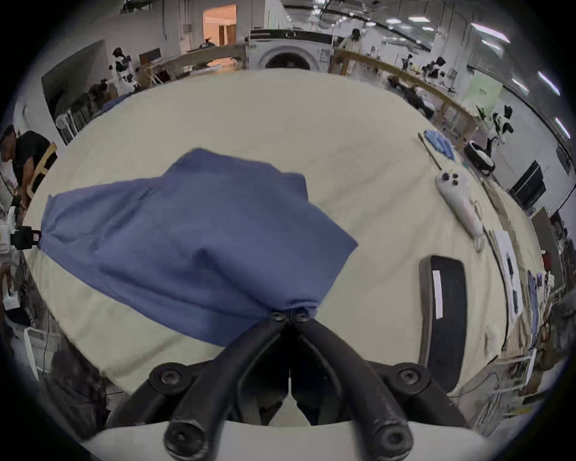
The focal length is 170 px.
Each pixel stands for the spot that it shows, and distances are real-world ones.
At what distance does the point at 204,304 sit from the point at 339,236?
5.16 inches

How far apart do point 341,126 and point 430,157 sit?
0.731 ft

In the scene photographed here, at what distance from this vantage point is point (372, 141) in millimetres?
262

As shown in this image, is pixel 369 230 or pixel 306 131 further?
pixel 306 131

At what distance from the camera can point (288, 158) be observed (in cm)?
21.0

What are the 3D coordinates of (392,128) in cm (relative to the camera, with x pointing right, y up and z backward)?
(25.4, 24.7, -32.0)

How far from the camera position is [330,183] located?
193mm

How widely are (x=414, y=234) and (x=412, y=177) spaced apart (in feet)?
0.38

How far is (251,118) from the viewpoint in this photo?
270 mm

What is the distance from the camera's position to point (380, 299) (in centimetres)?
13.0

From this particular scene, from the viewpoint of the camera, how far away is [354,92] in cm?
46.4

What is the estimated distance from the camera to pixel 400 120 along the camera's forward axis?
371 mm

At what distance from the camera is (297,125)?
0.856 ft

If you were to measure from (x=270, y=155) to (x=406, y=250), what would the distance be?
0.20 meters

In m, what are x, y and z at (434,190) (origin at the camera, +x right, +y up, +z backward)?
(0.244, 0.067, -0.215)

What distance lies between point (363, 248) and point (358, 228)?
2.3 centimetres

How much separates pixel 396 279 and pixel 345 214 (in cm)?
8.3

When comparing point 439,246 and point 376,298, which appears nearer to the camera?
point 376,298

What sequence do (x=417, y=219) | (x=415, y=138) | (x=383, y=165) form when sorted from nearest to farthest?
1. (x=417, y=219)
2. (x=383, y=165)
3. (x=415, y=138)

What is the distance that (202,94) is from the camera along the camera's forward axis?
1.216 ft

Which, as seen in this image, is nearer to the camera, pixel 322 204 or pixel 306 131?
pixel 322 204

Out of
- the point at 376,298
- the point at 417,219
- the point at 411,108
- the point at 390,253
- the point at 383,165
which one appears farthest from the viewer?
the point at 411,108

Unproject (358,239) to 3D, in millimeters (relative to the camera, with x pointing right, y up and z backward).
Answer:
(69, -9, -159)
